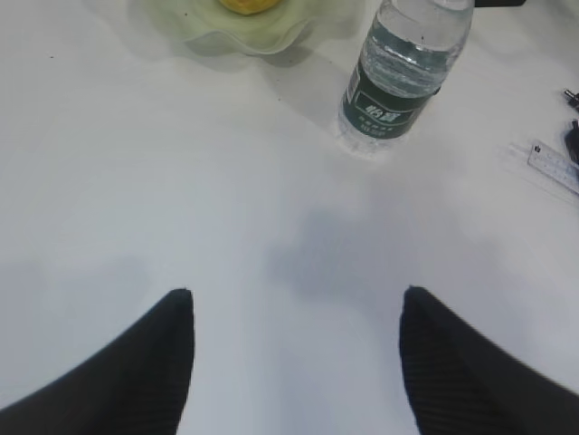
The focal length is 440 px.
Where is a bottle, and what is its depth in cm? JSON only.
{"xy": [417, 36], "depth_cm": 26.1}
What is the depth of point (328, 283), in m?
0.320
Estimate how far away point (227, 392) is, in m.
0.285
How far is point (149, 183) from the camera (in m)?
0.332
